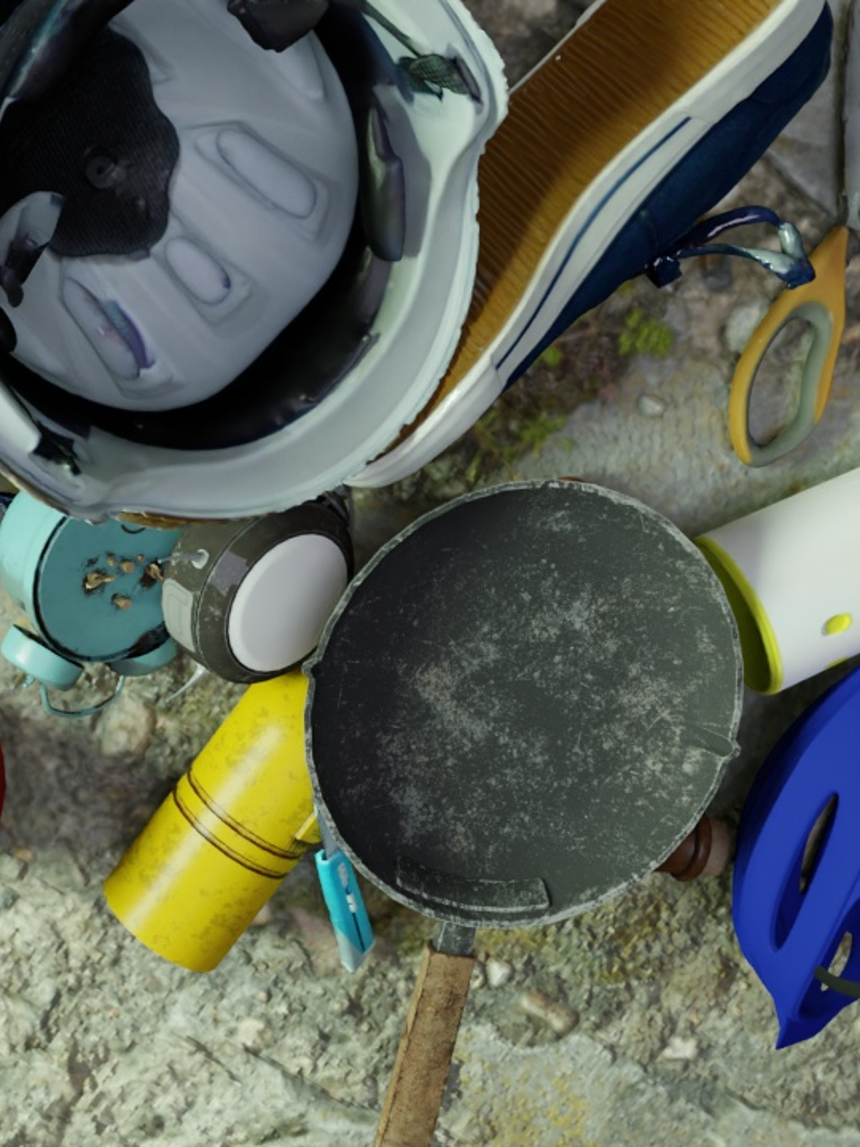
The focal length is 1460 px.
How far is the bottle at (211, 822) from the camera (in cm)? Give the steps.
Opposite edges: (305, 678), (119, 922)
Real span across the view ≈ 14.7 cm
Span in the image = √((305 − 119)² + (922 − 678)²) = 307 px
Distance = focal length × real span ÷ span in the image = 1460 × 14.7 ÷ 307 = 69.9 cm
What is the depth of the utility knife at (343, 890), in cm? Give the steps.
Opposite edges: (323, 825), (359, 968)
Real span across the view ≈ 7.1 cm
Span in the image = √((359 − 323)² + (968 − 825)²) = 147 px
Distance = focal length × real span ÷ span in the image = 1460 × 7.1 ÷ 147 = 70.5 cm
